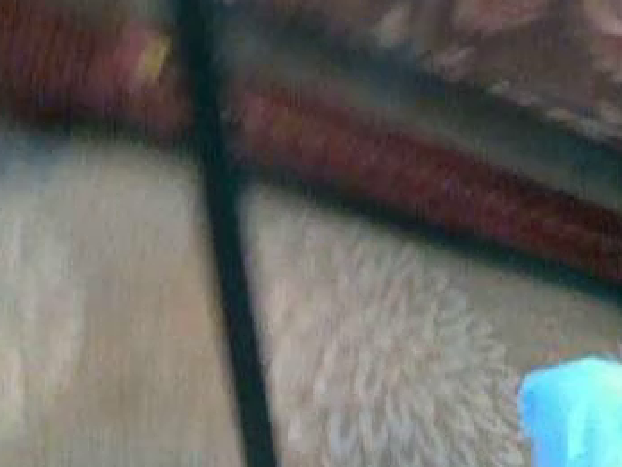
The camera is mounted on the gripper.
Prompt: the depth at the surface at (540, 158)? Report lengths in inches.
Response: Looks like 35.6 in.

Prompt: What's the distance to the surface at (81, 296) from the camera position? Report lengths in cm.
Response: Roughly 66.0 cm from the viewpoint.

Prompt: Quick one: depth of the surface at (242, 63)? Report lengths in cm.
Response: The surface at (242, 63) sits about 79.6 cm away.

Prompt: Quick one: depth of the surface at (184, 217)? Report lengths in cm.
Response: I'd estimate 82.3 cm.

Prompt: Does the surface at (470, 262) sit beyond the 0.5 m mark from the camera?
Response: yes

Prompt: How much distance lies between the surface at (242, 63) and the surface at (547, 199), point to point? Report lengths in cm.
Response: I get 50.3 cm.

